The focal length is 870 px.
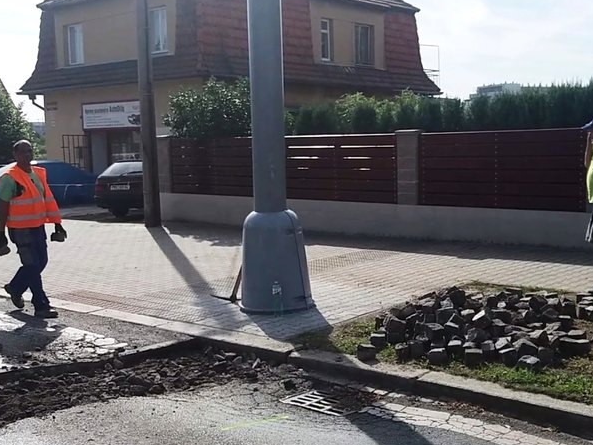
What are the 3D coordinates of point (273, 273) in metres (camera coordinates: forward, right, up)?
(8.49, -0.22, -0.50)

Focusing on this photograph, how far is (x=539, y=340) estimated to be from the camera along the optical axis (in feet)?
21.5

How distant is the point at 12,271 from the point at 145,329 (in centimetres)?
461

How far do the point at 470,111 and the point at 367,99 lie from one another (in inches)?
104

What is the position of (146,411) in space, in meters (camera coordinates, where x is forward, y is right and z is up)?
(5.96, -1.01, -1.27)

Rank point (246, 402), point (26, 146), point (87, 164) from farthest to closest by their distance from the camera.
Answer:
point (87, 164) > point (26, 146) > point (246, 402)

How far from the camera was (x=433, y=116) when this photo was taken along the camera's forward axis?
14191 millimetres

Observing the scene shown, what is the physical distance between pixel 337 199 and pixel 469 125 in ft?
8.19

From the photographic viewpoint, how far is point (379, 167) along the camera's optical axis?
13833 millimetres

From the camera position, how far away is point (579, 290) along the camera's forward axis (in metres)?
8.93

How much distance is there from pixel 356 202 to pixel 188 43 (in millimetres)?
10767

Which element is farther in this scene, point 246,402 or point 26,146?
point 26,146

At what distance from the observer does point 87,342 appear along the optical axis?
7.79 meters

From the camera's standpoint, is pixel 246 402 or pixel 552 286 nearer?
pixel 246 402

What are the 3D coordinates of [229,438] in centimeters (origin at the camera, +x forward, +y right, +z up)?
(532, -40, -131)

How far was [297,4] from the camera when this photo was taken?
25.3 m

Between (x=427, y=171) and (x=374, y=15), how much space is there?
1581 cm

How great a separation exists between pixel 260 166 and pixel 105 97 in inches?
745

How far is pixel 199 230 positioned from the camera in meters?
16.2

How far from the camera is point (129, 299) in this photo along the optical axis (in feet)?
32.1

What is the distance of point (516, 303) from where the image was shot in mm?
7818

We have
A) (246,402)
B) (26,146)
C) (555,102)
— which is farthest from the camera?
(555,102)

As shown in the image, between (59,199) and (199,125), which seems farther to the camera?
(59,199)
